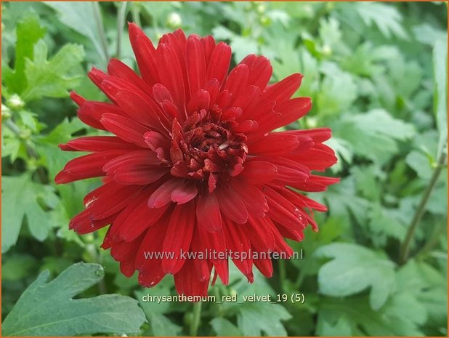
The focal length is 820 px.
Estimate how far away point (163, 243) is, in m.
0.194
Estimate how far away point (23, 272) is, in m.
0.271
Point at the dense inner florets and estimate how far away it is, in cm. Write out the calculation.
Location: (207, 147)
Edge pixels: (170, 147), (246, 146)
Size in pixels = √((246 − 170)² + (147 − 146)²) = 76 px
True size ≈ 1.9 cm
Depth = focal length × true size ÷ size in pixels = 820 × 1.9 ÷ 76 = 20.5 cm
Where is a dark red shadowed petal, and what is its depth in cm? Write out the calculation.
Location: (178, 236)
Edge pixels: (168, 272), (190, 200)
Size in pixels = √((190 − 168)² + (272 − 200)²) = 75 px
True size ≈ 1.8 cm
Depth = focal length × true size ÷ size in pixels = 820 × 1.8 ÷ 75 = 19.7 cm
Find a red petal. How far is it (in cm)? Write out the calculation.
Location: (96, 144)
Edge pixels: (59, 145), (137, 147)
Size in pixels = √((137 − 59)² + (147 − 145)²) = 78 px
True size ≈ 1.9 cm
Depth = focal length × true size ÷ size in pixels = 820 × 1.9 ÷ 78 = 20.0 cm
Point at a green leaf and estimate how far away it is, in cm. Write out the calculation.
Location: (440, 90)
Edge pixels: (440, 41), (440, 151)
Size in pixels = 151 − 41 = 110 px
True size ≈ 3.7 cm
Depth = focal length × true size ÷ size in pixels = 820 × 3.7 ÷ 110 = 27.6 cm
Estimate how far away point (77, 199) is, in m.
0.253
